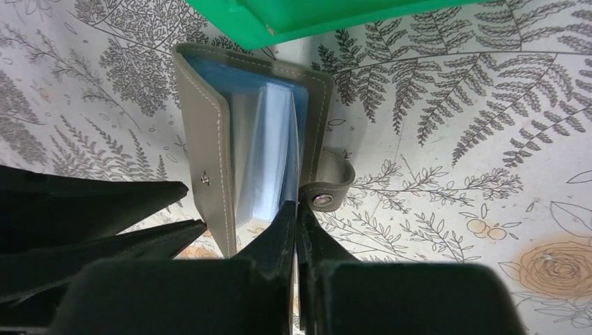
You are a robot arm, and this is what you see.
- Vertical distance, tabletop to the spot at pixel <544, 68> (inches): 0
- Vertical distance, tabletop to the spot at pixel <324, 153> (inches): 0
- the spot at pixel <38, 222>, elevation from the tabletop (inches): 3
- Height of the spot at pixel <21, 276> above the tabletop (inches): 4
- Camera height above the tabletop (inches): 5
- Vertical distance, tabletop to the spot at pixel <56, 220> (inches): 3
